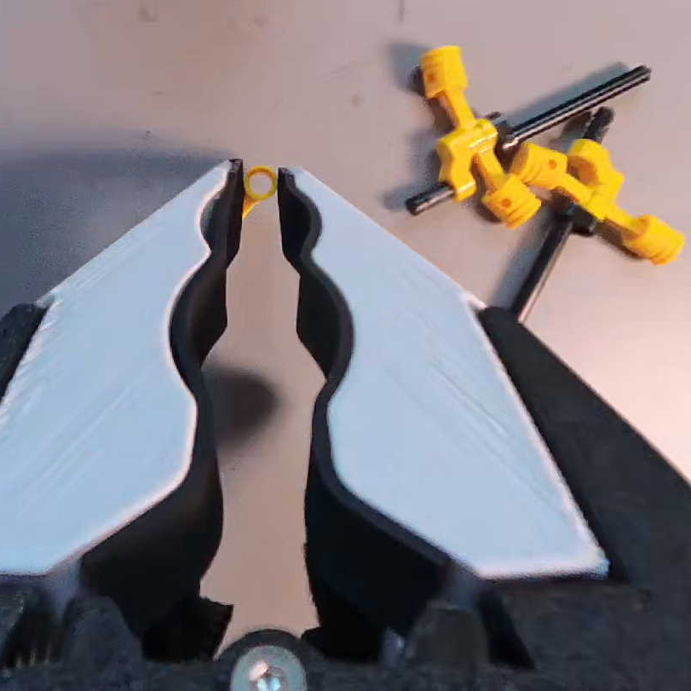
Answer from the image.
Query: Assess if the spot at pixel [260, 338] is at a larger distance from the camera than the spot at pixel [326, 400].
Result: yes
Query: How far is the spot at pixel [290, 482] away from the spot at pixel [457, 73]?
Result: 10.3 centimetres
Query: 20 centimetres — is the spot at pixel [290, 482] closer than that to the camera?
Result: yes
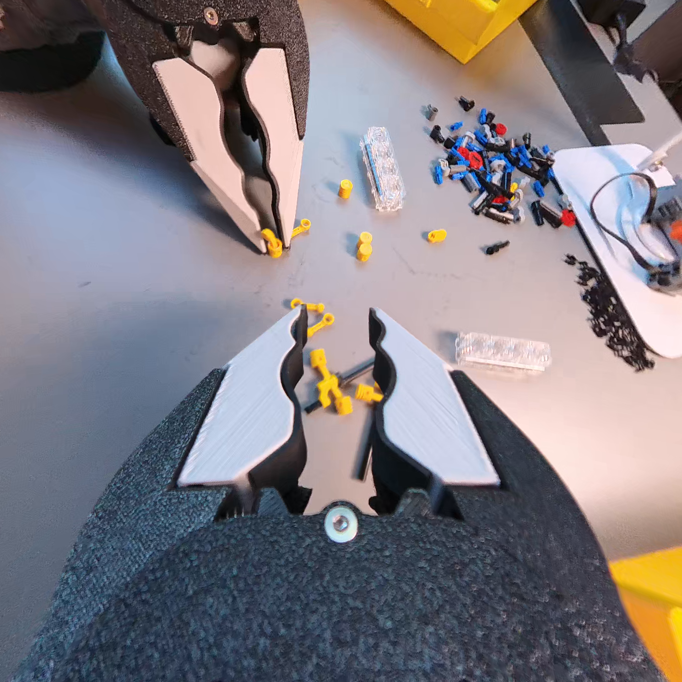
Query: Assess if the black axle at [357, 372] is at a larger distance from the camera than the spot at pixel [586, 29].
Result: no
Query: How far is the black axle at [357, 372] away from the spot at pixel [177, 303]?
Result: 12.5 centimetres
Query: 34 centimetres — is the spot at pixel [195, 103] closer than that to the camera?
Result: yes
